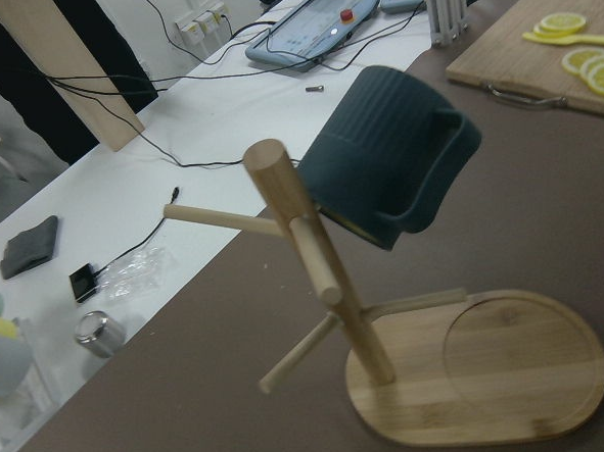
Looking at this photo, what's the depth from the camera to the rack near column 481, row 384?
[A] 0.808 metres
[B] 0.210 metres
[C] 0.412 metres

[C] 0.412 metres

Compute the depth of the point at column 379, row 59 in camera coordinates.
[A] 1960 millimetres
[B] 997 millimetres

[B] 997 millimetres

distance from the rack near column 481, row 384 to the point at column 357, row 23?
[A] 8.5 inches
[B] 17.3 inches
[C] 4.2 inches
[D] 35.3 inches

[D] 35.3 inches

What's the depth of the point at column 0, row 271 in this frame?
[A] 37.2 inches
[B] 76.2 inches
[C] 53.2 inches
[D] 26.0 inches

[A] 37.2 inches

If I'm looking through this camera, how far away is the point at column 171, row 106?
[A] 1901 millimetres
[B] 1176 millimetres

[B] 1176 millimetres

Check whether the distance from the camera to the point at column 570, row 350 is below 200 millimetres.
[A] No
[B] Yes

[A] No

